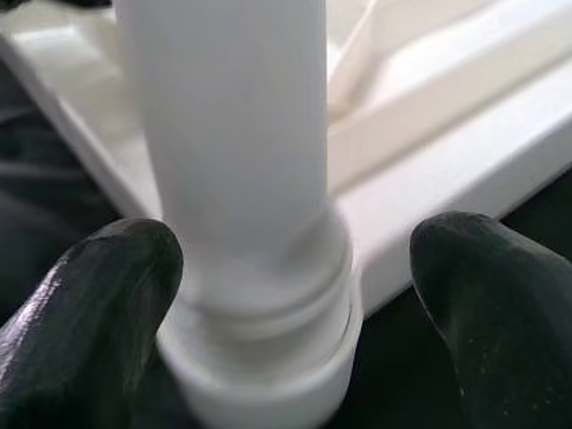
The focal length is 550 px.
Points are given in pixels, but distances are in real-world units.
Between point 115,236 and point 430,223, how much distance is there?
5.5 centimetres

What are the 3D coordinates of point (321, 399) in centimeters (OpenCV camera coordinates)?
(0.8, 4.5, 13.7)

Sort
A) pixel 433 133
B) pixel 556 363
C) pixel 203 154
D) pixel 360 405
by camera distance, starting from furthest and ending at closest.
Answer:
1. pixel 433 133
2. pixel 360 405
3. pixel 203 154
4. pixel 556 363

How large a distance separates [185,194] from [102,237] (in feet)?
0.092

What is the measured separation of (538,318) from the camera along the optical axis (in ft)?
0.225

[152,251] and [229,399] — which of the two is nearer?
[152,251]

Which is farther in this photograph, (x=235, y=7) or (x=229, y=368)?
(x=229, y=368)

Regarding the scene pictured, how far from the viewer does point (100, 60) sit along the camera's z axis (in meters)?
0.265

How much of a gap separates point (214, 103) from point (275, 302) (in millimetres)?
54

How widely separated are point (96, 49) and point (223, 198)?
7.94 inches

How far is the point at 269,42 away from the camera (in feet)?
0.290

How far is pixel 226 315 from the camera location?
0.421 feet

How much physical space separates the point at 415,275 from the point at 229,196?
0.127 feet

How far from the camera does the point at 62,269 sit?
76 mm

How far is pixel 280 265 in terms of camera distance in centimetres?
12.8

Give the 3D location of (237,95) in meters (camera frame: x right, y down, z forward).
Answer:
(-0.008, -0.020, 0.092)

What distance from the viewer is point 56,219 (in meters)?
0.211

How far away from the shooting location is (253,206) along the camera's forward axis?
0.110 metres

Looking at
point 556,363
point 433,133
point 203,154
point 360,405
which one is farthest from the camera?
point 433,133

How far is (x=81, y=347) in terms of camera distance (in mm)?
61

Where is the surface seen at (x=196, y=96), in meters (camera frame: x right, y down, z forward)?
(-0.015, -0.020, 0.093)

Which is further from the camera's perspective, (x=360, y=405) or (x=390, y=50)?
(x=390, y=50)

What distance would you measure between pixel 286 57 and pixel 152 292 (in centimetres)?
4.4
